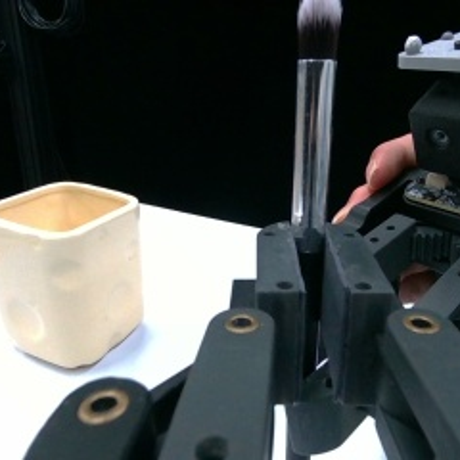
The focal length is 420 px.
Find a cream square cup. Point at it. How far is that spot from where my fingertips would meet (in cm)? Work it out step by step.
Where the fingertips would meet: pixel (307, 257), depth ≈ 11.4 cm
Cream square cup: pixel (69, 298), depth ≈ 26.7 cm
Forward = object depth - fingertip depth = 26.7 - 11.4 = 15.3 cm
Right of the fingertips ≈ -14.0 cm
Down from the fingertips ≈ 3.6 cm
Distance = sqrt(forward^2 + right^2 + down^2) = sqrt(15.3^2 + (-14.0)^2 + 3.6^2) = 21.0 cm
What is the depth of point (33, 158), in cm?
128.1
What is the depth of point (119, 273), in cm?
29.6
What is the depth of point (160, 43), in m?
1.09
